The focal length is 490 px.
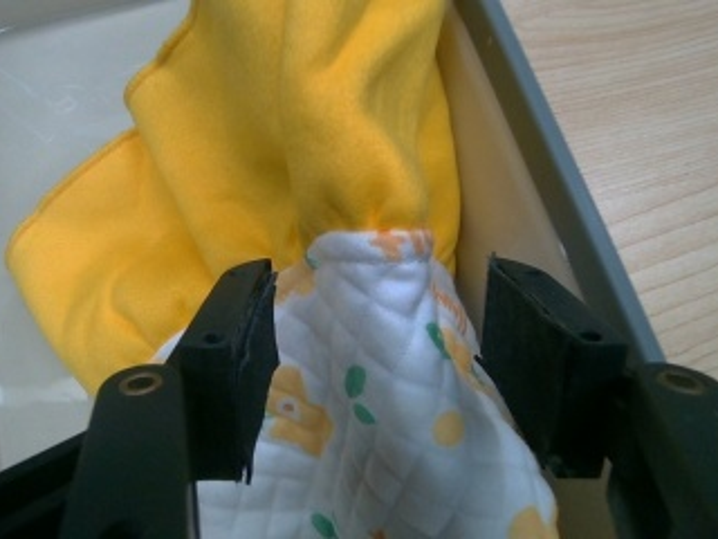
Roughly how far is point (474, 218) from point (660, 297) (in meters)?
0.104

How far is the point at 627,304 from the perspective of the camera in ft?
0.341

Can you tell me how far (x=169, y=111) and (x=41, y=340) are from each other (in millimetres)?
104

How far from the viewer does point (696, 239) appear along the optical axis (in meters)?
0.207

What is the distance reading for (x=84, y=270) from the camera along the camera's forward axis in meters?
0.155

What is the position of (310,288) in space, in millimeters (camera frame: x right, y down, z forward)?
(-10, 4, 99)

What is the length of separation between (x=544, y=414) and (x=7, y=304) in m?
0.192

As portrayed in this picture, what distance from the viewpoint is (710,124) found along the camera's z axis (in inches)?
8.70

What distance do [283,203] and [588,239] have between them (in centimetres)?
7.0

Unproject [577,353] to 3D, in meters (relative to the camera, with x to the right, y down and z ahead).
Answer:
(0.031, 0.012, 0.072)

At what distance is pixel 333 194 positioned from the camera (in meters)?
0.078

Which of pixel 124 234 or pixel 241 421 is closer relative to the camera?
pixel 241 421

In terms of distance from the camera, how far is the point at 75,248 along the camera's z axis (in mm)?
157

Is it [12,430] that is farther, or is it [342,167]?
[12,430]

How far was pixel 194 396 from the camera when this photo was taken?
0.231 ft

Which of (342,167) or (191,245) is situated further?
(191,245)

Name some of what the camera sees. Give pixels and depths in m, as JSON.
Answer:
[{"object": "white quilted cloth", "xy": [382, 427], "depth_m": 0.084}]

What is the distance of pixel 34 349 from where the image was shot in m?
0.175
